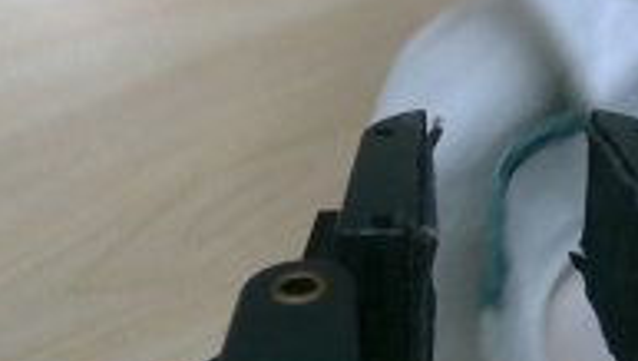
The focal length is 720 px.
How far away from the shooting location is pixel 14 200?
0.186 meters

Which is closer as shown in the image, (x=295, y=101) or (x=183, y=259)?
(x=183, y=259)

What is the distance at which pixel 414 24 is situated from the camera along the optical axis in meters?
0.208

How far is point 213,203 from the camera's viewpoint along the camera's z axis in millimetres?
183

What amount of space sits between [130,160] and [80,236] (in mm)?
22

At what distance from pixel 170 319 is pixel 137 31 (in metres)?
0.084

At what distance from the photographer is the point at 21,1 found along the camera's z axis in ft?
0.708

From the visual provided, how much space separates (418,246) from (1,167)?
144 millimetres

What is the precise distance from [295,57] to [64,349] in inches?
3.60

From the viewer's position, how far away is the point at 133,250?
178mm

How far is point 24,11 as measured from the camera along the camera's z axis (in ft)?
0.702

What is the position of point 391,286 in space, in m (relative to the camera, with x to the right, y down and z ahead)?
(0.008, 0.011, 0.077)

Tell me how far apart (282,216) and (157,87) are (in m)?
0.051

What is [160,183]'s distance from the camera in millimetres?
186

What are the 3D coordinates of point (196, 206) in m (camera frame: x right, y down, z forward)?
(-0.029, 0.006, 0.183)

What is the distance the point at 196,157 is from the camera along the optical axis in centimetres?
19.0

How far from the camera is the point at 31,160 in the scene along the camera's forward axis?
0.626ft

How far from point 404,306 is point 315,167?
0.368 ft

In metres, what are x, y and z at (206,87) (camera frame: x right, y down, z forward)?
(-0.029, -0.025, 0.200)
